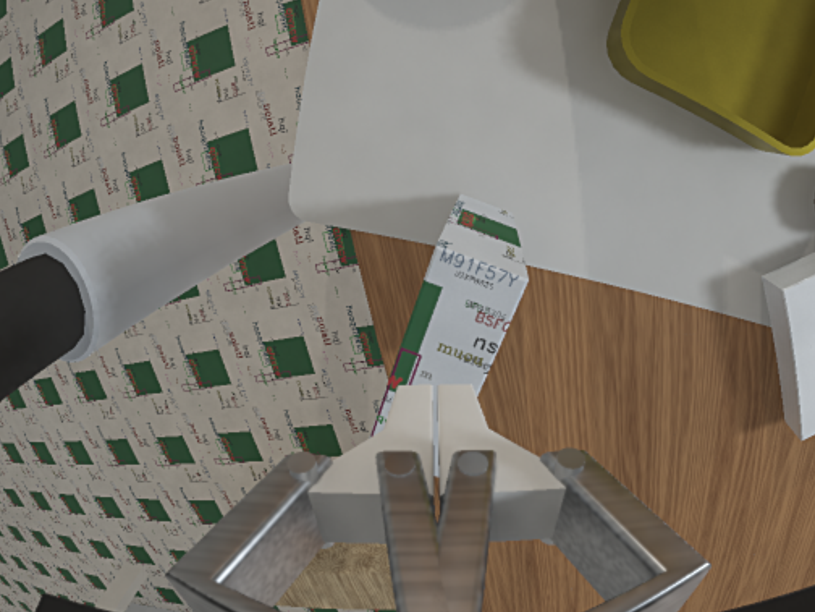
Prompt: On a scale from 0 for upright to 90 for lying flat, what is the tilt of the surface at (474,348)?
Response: 90°

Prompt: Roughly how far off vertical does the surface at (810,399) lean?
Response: 90°

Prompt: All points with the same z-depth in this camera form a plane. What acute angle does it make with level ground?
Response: 22°

